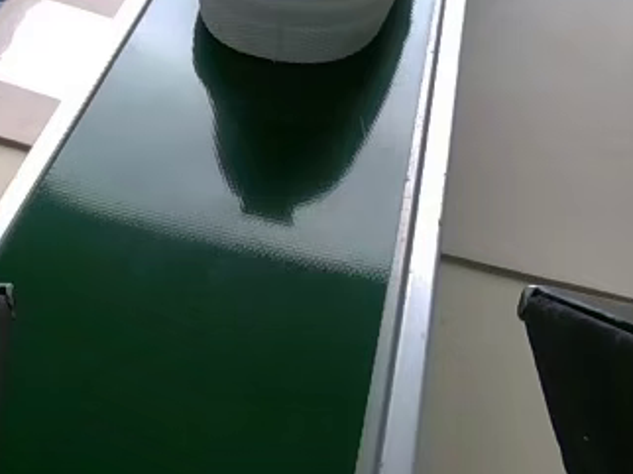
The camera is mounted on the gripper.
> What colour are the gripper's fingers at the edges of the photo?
Black
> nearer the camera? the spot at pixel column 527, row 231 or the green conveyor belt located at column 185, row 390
the green conveyor belt located at column 185, row 390
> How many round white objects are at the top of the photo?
There is one round white object at the top.
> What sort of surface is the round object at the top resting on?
A shiny conveyor belt
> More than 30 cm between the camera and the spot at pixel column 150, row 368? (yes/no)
no
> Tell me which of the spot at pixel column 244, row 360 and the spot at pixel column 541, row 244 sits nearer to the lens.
the spot at pixel column 244, row 360
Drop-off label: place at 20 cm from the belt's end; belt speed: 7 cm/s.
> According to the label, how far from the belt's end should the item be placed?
The item should be placed 20 cm from the belt's end.
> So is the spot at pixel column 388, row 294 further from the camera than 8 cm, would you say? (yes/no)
yes
